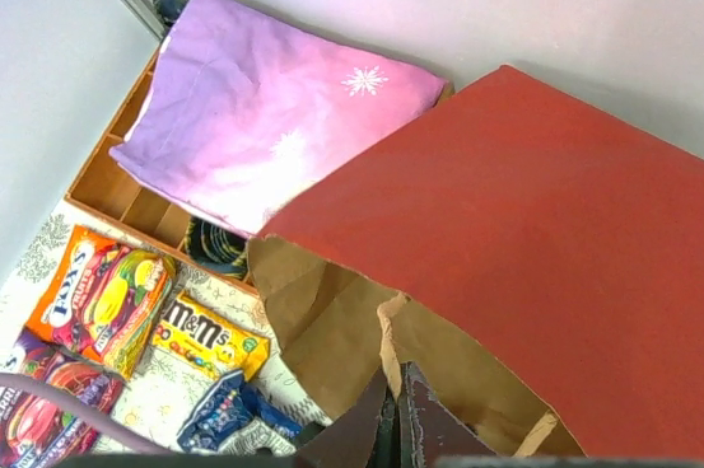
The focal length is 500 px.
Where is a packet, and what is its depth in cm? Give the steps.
Location: (98, 307)
Opposite edges: (78, 353), (127, 245)
Size in pixels = √((127 - 78)² + (353 - 245)²) = 119 px
Actual size ≈ 12.5 cm
Distance = focal length · actual size / size in pixels = 500 · 12.5 / 119 = 52.5 cm
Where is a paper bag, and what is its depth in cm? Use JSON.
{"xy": [556, 246], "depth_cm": 25.8}
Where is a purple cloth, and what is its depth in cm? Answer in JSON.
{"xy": [260, 106], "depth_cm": 46.7}
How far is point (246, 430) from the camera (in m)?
0.46
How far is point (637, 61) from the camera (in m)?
0.34
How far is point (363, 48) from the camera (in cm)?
48.4
